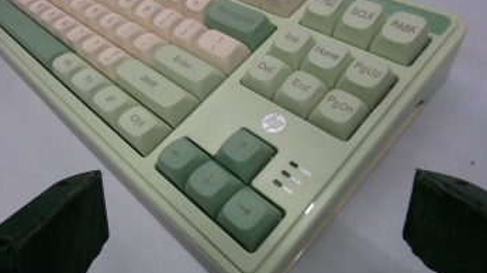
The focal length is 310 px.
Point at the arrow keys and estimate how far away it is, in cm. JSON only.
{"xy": [217, 176], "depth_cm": 11.8}
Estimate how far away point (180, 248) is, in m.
0.135
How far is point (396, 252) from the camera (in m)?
0.121
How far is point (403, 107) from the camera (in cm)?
12.5
